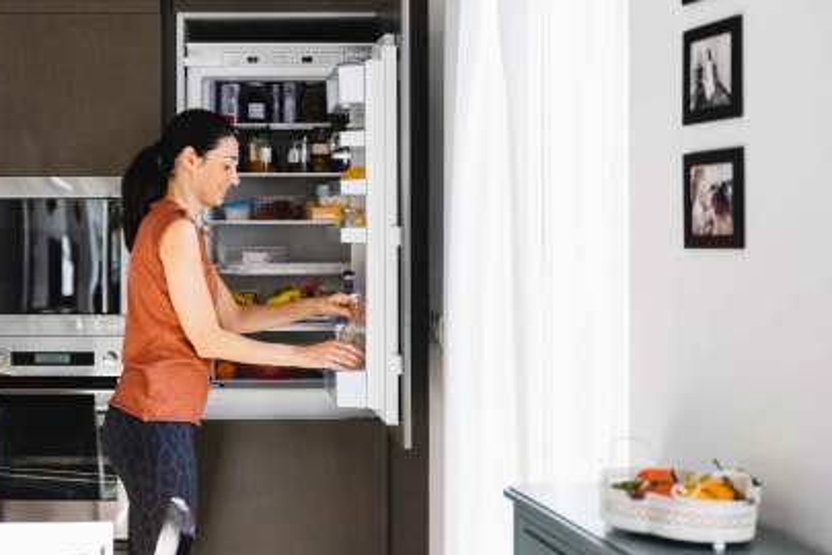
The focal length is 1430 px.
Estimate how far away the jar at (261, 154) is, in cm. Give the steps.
Opposite edges: (259, 132), (260, 172)
Actual size ≈ 11.9 cm
Size in the image = sqrt((260 - 259)^2 + (172 - 132)^2) = 40 px
Depth = focal length * actual size / size in the image = 1430 * 11.9 / 40 = 425.4 cm
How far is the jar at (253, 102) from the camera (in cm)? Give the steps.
Opposite edges: (255, 81), (254, 122)
Actual size ≈ 12.2 cm
Size in the image = sqrt((255 - 254)^2 + (122 - 81)^2) = 41 px
Depth = focal length * actual size / size in the image = 1430 * 12.2 / 41 = 425.5 cm
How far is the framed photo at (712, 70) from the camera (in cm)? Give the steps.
Opposite edges: (715, 21), (714, 121)
Actual size ≈ 16.8 cm
Size in the image = sqrt((715 - 714)^2 + (121 - 21)^2) = 100 px
Depth = focal length * actual size / size in the image = 1430 * 16.8 / 100 = 240.2 cm
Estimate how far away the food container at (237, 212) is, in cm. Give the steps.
Opposite edges: (222, 211), (252, 210)
Actual size ≈ 8.6 cm
Size in the image = sqrt((252 - 222)^2 + (211 - 210)^2) = 30 px
Depth = focal length * actual size / size in the image = 1430 * 8.6 / 30 = 409.9 cm
